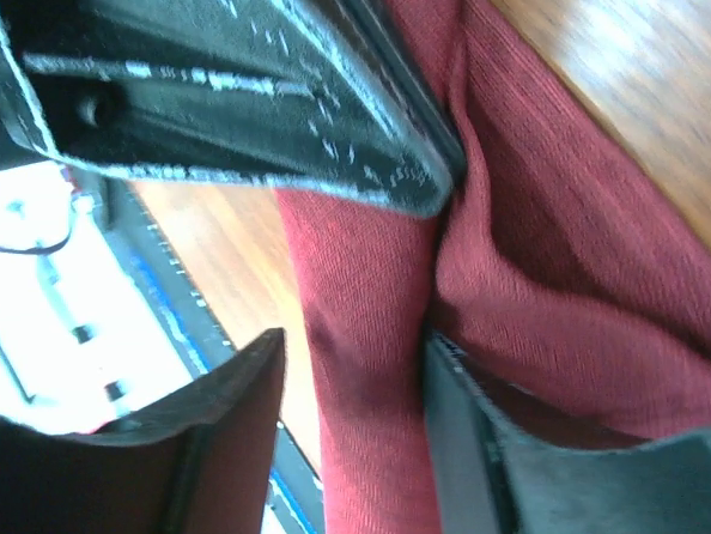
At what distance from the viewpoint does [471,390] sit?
0.092m

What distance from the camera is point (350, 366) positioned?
135 mm

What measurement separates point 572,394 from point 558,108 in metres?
0.069

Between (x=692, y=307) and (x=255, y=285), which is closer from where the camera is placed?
(x=692, y=307)

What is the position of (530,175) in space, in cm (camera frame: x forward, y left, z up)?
(10.5, -3.9, 2.0)

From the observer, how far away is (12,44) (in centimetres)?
7.7

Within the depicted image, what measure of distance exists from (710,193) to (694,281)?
0.057 feet

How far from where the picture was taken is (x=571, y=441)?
0.203 ft

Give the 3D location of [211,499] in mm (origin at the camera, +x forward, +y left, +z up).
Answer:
(73, 23, -37)

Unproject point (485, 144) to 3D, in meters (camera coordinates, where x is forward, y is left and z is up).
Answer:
(0.110, -0.030, 0.028)

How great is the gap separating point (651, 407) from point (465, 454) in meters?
0.049

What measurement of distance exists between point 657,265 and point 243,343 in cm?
23.0

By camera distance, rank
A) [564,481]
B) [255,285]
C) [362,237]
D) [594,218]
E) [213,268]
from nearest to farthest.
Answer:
[564,481] < [594,218] < [362,237] < [255,285] < [213,268]

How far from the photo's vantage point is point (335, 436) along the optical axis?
0.487 ft

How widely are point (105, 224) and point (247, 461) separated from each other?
1.149ft

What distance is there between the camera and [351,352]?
13.3cm

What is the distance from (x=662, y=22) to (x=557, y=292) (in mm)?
56

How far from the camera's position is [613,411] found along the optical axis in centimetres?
11.0

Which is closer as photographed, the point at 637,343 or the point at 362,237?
the point at 637,343

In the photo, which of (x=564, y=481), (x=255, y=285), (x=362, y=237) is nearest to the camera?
(x=564, y=481)

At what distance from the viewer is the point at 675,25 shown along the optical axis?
78 millimetres

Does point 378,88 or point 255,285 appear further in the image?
point 255,285

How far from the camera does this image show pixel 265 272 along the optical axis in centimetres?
22.2
